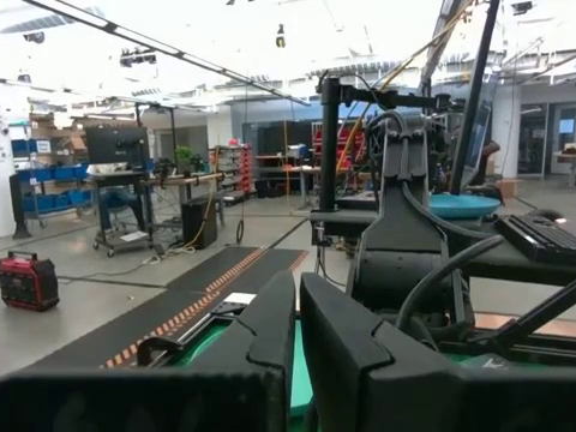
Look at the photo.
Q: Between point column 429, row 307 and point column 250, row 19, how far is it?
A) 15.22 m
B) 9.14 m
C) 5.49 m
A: C
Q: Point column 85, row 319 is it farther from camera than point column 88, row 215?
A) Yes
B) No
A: B
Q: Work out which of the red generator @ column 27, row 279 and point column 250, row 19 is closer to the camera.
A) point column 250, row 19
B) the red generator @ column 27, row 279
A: B
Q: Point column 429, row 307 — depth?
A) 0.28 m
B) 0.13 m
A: A
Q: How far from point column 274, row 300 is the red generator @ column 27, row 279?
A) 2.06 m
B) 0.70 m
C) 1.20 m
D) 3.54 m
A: D
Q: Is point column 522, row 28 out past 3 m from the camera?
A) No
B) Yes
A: B
